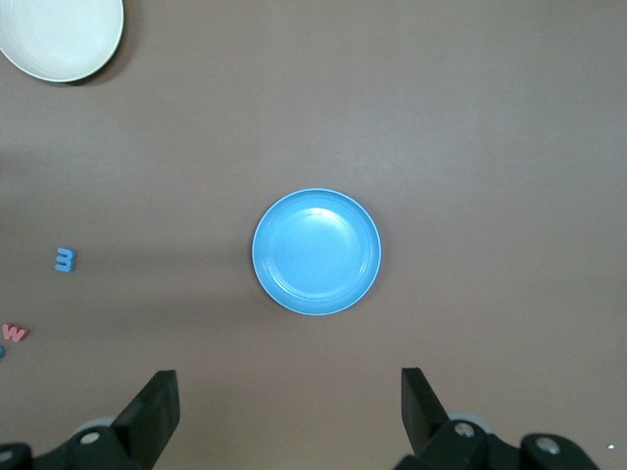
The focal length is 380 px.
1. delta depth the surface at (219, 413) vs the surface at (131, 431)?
52.2 cm.
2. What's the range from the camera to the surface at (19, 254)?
It's roughly 60.4 cm from the lens.
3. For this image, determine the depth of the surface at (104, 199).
I'd say 59.3 cm.
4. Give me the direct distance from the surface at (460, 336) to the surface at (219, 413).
Around 42.1 cm.
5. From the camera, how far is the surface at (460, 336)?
It's 61.5 cm away.
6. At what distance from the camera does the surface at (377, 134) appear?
57.9 cm from the camera.
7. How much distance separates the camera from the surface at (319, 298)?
About 60.0 cm.
